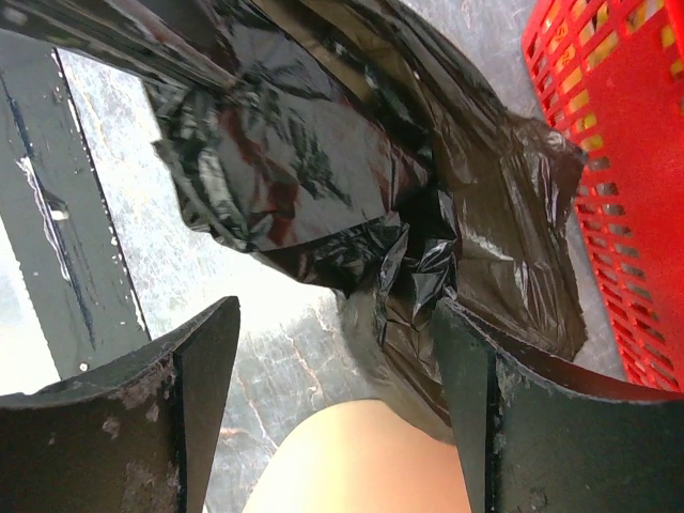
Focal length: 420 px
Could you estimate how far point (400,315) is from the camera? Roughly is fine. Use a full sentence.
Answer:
The range from the camera to point (400,315) is 0.15 metres.
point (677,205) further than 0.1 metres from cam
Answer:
Yes.
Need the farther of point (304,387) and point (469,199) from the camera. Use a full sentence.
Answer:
Between point (304,387) and point (469,199), the one lying at greater depth is point (304,387).
